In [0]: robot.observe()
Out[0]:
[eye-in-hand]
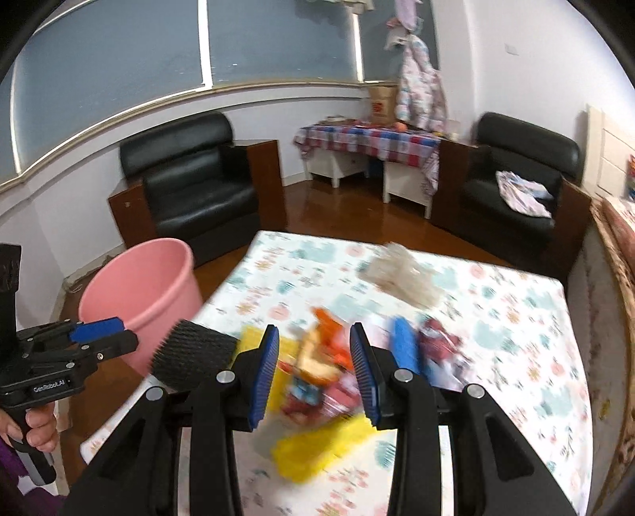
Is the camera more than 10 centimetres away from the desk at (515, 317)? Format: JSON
{"result": true}
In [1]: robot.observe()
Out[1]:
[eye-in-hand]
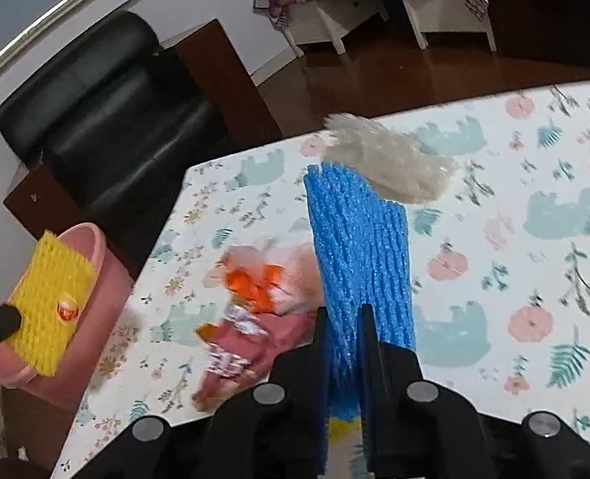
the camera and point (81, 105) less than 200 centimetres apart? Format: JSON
{"result": true}
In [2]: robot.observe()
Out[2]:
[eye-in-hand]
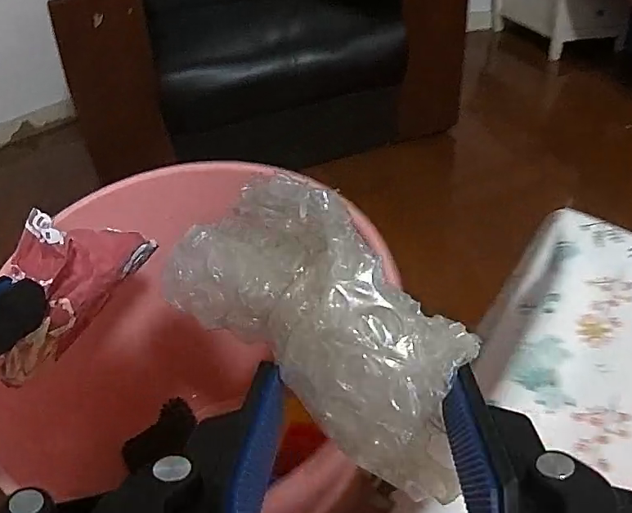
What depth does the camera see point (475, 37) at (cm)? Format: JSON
{"result_cm": 187.5}
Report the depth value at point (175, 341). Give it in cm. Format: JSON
{"result_cm": 37.4}
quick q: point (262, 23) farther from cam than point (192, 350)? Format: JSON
{"result": true}
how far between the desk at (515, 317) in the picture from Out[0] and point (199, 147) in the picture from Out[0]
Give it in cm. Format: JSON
{"result_cm": 172.6}
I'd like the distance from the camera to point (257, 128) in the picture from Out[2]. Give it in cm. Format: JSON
{"result_cm": 107.6}
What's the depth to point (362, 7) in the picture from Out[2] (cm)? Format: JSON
{"result_cm": 111.0}
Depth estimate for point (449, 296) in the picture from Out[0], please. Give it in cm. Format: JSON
{"result_cm": 27.7}
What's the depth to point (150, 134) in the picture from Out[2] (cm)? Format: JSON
{"result_cm": 99.5}
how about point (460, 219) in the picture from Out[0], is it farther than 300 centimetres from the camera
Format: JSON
{"result": false}
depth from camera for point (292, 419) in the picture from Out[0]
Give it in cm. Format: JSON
{"result_cm": 17.3}
